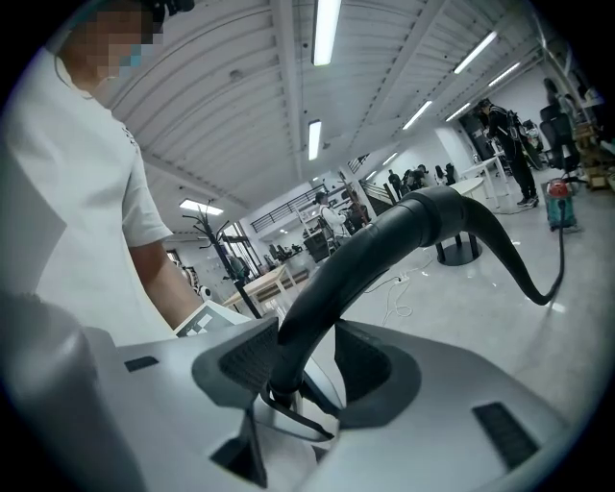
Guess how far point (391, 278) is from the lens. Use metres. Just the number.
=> 1.77
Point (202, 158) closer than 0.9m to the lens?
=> No
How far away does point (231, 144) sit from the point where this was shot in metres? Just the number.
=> 1.83
